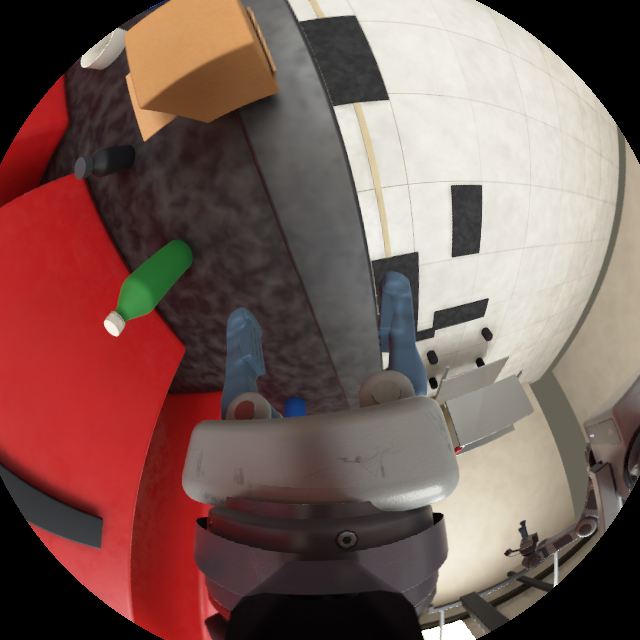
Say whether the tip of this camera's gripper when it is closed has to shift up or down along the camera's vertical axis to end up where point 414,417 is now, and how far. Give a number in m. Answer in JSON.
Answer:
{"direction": "down", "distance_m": 0.031}

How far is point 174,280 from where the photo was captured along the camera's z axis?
1.099 feet

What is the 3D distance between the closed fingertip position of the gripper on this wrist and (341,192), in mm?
251

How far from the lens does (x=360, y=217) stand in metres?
0.316

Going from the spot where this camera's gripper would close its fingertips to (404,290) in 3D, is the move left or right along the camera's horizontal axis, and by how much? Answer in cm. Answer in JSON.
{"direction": "right", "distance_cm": 4.3}

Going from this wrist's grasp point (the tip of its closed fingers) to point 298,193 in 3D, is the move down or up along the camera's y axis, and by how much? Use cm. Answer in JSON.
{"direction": "up", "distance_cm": 18.4}

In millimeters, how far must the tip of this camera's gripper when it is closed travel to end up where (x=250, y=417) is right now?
74

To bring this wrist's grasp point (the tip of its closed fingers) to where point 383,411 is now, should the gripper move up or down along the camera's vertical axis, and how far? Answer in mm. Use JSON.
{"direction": "down", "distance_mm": 30}

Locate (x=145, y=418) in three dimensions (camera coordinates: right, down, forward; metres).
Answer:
(-0.402, 0.227, 0.341)

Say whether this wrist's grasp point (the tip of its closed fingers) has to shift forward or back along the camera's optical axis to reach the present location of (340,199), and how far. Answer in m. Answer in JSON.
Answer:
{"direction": "forward", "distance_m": 0.173}

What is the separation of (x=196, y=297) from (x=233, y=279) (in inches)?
4.73

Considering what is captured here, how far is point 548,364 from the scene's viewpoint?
9.178ft

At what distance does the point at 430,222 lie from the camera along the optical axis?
1.201 m

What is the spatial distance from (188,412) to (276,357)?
45.9 cm

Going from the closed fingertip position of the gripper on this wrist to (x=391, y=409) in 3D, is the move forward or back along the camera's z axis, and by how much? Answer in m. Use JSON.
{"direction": "back", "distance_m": 0.078}

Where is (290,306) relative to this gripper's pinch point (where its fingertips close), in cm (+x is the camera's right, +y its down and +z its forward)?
(-6.6, -2.2, 36.9)

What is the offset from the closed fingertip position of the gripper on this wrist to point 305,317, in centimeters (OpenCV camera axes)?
(-3.2, 0.3, 39.2)

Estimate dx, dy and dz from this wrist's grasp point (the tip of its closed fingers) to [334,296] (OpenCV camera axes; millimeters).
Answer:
(31, -37, 294)

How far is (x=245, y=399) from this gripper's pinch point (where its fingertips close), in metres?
0.068

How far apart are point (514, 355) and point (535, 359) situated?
1087 millimetres
